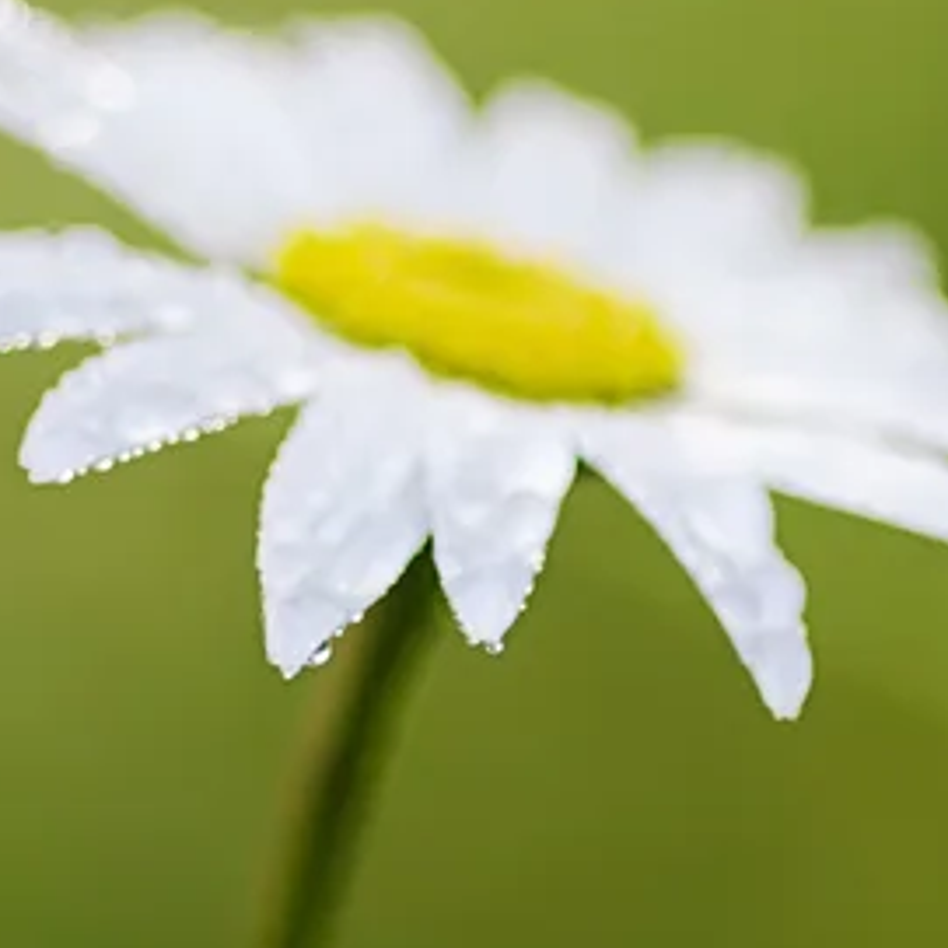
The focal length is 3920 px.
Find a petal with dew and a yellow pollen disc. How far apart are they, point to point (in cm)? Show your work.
Petal with dew: at (99, 99), depth ≈ 13.9 cm
Yellow pollen disc: at (480, 316), depth ≈ 12.9 cm
Offset in the image plane ≈ 1.6 cm
Depth offset = 13.9 - 12.9 = 1.0 cm
Total distance = sqrt(offset in the image plane^2 + depth offset^2) = sqrt(1.6^2 + 1.0^2) = 1.9 cm
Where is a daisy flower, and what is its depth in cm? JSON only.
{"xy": [474, 323], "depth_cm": 12.8}
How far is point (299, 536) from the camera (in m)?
0.111
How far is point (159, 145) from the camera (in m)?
0.139
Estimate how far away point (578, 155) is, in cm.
16.0
